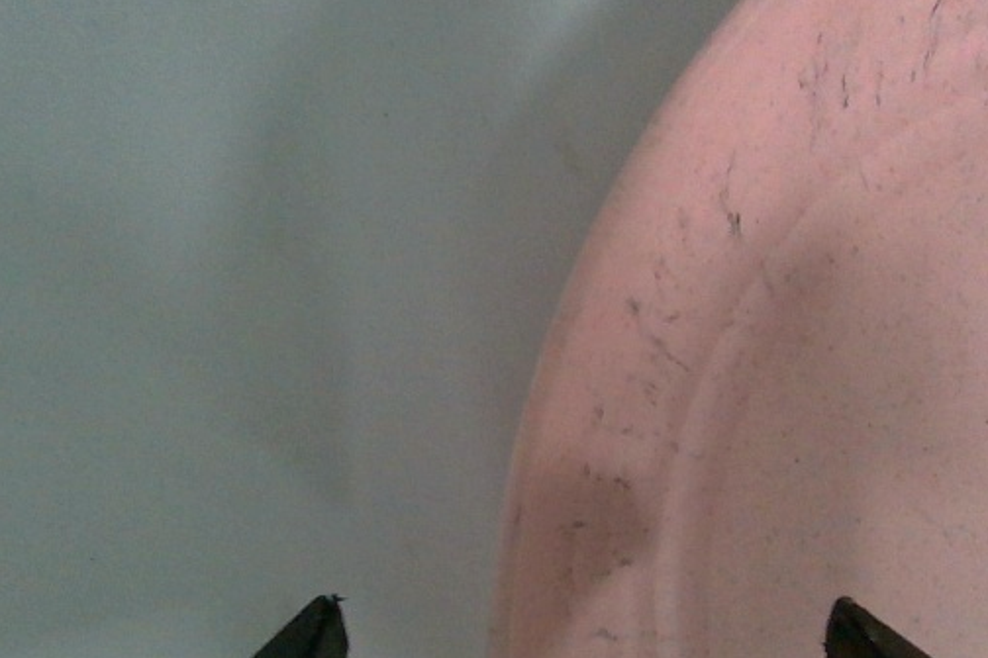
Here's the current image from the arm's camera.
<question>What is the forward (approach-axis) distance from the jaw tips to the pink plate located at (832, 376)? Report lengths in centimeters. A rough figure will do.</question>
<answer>3 centimeters</answer>
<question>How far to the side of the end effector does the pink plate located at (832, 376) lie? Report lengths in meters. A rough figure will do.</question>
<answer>0.04 meters to the right</answer>
